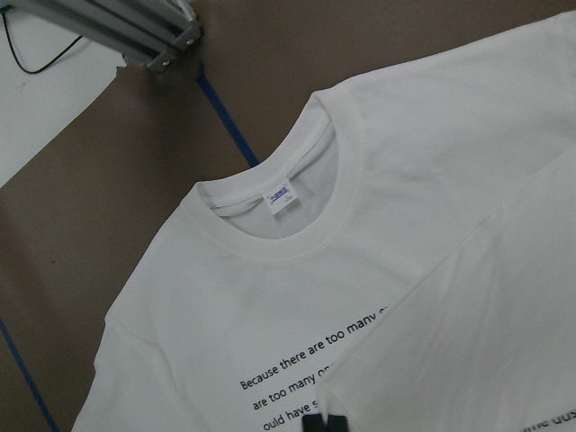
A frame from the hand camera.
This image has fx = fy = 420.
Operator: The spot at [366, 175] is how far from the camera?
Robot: ~367 millimeters.
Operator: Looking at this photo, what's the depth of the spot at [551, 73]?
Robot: ~323 millimeters.
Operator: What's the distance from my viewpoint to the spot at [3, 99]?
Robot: ~634 millimeters.
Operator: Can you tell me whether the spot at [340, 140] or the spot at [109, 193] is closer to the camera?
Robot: The spot at [340, 140].
